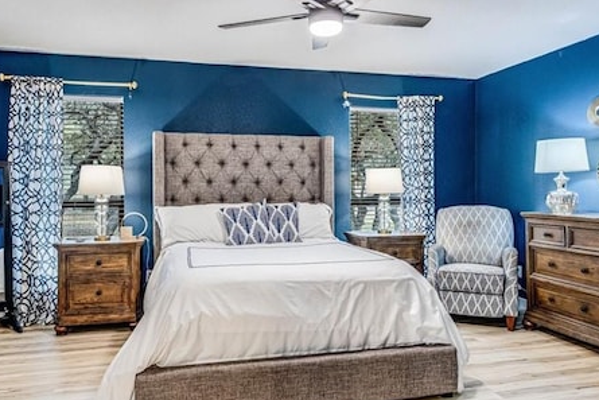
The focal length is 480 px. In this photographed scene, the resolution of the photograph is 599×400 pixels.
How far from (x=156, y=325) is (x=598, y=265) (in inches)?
117

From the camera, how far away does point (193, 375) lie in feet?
7.25

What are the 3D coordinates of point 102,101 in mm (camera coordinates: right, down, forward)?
(-1836, -917, 4383)

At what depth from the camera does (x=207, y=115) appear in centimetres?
457

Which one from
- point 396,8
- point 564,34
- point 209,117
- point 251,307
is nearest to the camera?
point 251,307

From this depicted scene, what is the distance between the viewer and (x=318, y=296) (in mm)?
2424

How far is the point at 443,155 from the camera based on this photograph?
529 cm

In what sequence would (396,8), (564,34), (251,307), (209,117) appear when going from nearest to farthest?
1. (251,307)
2. (396,8)
3. (564,34)
4. (209,117)

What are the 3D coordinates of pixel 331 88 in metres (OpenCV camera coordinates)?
(0.33, -1.15, 4.92)

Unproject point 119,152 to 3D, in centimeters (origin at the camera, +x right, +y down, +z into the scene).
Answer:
(-170, -44, 442)

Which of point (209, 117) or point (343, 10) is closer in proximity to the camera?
point (343, 10)

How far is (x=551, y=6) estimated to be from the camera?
129 inches

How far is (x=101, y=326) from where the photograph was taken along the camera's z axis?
392cm

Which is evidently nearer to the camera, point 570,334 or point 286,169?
point 570,334

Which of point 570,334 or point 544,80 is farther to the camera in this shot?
point 544,80

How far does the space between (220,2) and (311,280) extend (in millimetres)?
1917

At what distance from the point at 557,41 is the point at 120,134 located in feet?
12.9

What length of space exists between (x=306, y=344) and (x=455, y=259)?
2.51 meters

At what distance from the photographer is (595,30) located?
3794 mm

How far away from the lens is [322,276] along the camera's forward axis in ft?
8.19

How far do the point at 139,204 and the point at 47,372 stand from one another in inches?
71.2

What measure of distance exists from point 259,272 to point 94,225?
2516mm

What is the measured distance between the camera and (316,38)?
321 centimetres
